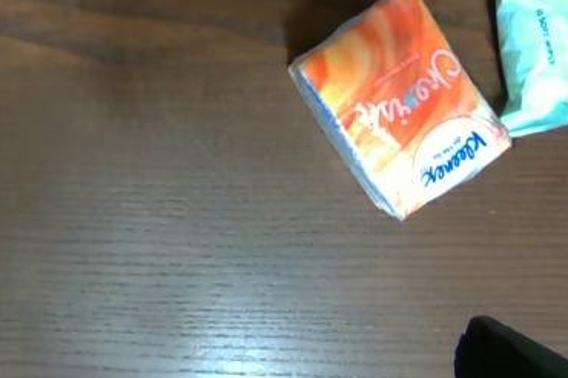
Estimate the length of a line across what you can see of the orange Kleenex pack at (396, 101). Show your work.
True size ≈ 7.2 cm
Edges: (346, 23), (451, 186)
Size in pixels = √((451 − 346)² + (186 − 23)²) = 194 px
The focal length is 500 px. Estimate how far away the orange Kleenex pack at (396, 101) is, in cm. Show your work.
Depth = focal length × true size / size in pixels = 500 × 7.2 / 194 = 18.6 cm
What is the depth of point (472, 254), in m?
0.222
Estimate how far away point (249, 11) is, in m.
0.204
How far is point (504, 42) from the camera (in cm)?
19.4
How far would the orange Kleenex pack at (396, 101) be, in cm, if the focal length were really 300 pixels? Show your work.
Depth = focal length × true size / size in pixels = 300 × 7.2 / 194 = 11.1 cm
